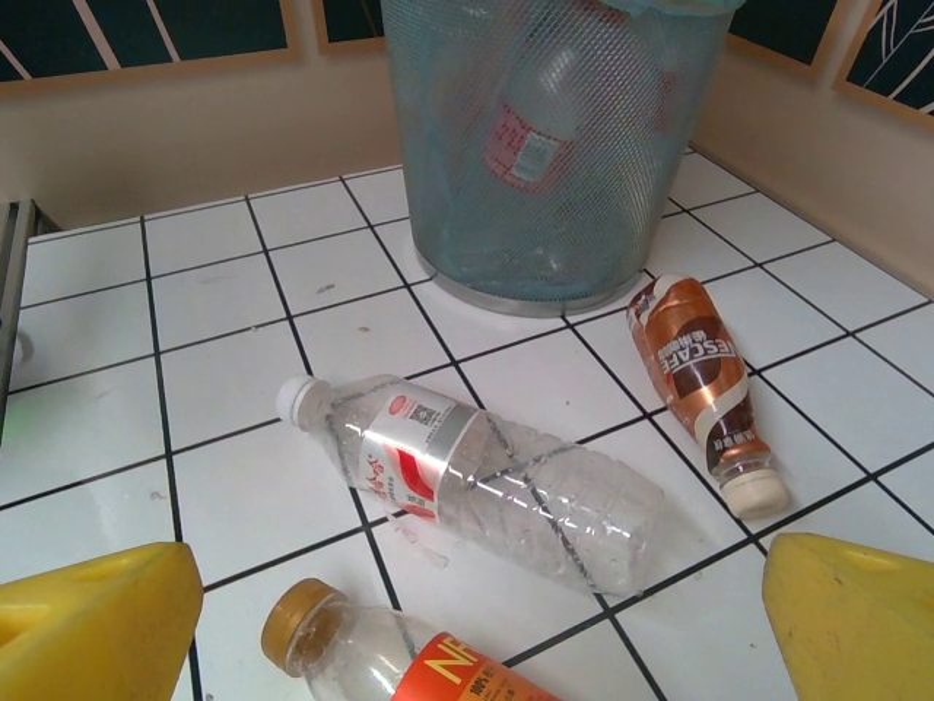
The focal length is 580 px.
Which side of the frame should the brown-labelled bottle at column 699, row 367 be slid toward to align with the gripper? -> left
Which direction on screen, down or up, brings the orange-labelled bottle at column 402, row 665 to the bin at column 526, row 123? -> up
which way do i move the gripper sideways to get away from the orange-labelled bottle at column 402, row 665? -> right
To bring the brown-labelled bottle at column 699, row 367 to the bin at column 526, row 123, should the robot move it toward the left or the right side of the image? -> left
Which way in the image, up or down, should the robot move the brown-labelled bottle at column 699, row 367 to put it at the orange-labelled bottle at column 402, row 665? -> down
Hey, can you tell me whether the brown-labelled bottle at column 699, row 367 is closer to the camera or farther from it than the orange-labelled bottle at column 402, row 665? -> farther
